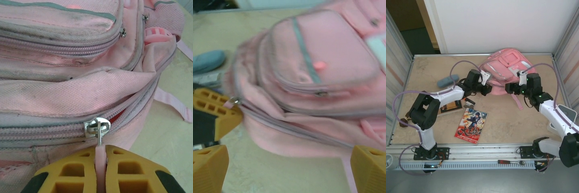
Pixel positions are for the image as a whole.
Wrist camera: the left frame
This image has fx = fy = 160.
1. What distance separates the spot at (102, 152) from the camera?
around 71 millimetres
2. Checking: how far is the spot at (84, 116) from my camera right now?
around 90 millimetres
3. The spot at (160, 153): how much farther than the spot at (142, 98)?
around 112 millimetres
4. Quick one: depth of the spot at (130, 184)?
around 60 millimetres
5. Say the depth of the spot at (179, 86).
around 300 millimetres
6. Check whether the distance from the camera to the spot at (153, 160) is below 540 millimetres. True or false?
true
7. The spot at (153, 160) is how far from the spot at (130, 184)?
around 183 millimetres
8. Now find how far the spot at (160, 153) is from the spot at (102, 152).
around 192 millimetres
